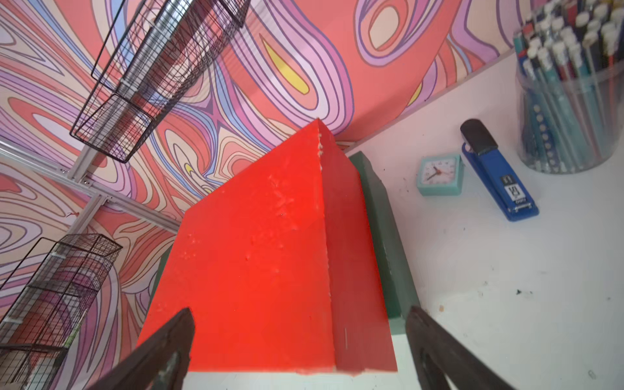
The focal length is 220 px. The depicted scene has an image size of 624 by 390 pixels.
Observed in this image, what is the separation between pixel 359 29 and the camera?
1.383ft

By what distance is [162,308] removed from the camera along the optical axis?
0.327 meters

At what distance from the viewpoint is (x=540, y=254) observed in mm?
275

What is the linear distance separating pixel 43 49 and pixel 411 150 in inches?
32.02

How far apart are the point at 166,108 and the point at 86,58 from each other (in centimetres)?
20.3

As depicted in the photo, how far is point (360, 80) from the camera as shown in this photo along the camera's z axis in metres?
0.491

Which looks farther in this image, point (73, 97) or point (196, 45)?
point (73, 97)

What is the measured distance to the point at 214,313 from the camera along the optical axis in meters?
0.248

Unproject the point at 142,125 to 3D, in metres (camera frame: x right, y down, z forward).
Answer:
(-0.419, -0.170, 0.577)

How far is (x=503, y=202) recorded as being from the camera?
30.0 centimetres

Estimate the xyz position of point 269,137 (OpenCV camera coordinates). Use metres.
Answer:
(-0.088, -0.149, 0.606)

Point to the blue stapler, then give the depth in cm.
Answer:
(496,172), 30.8 cm

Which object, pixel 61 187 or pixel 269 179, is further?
pixel 61 187

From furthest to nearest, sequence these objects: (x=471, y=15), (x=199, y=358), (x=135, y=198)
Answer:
(x=135, y=198) > (x=471, y=15) > (x=199, y=358)

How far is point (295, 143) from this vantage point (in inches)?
11.54

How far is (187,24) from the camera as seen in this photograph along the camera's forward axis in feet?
1.342

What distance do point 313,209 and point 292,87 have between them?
0.379 meters

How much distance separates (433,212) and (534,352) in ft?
0.642
